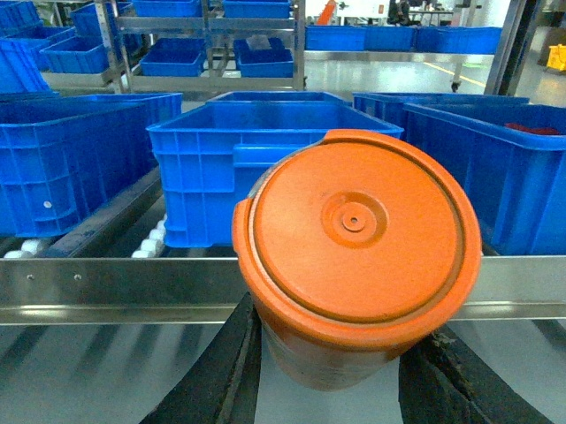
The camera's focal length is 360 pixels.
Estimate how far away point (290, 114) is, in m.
0.832
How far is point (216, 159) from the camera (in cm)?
43.7
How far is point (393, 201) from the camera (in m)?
0.067
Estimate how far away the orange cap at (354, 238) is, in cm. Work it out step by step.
Actual span ≈ 4.1 cm
Edges: (278, 165), (441, 323)
Span in the image = √((441 - 278)² + (323 - 165)²) = 227 px
Distance = focal length × actual span / span in the image = 360 × 4.1 / 227 = 6.5 cm
